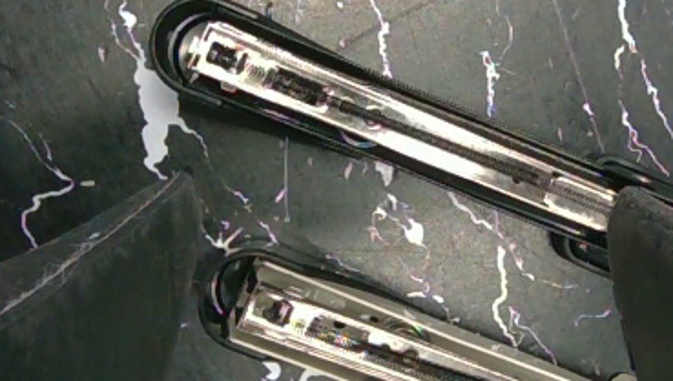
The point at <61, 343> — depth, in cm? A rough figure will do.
It's roughly 10 cm from the lens.
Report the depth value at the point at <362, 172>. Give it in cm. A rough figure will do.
Estimated at 24 cm.
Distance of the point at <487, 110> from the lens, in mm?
The camera is 244 mm from the point at <487, 110>.
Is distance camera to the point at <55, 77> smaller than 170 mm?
Nope.
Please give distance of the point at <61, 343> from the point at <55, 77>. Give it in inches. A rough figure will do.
6 in or so.
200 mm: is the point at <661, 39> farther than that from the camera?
Yep.
